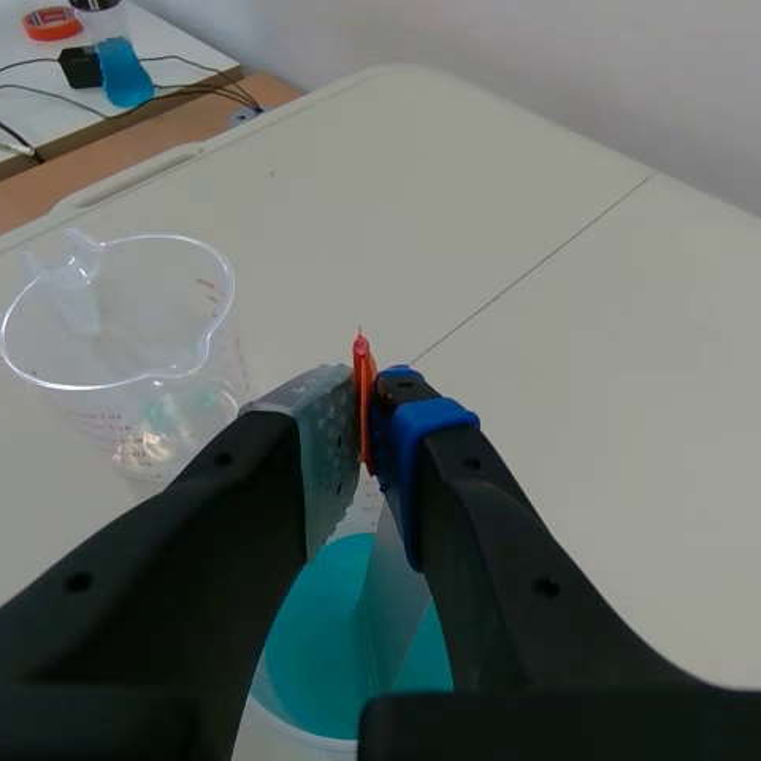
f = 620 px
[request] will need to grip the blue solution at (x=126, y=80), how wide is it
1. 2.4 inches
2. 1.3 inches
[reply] 1. 2.4 inches
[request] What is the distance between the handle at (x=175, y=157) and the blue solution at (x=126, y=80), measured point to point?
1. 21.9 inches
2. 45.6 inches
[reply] 1. 21.9 inches
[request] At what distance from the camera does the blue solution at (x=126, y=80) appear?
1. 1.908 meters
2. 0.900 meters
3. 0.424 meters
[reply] 2. 0.900 meters
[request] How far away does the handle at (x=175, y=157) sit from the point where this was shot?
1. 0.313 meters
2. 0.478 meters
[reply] 2. 0.478 meters
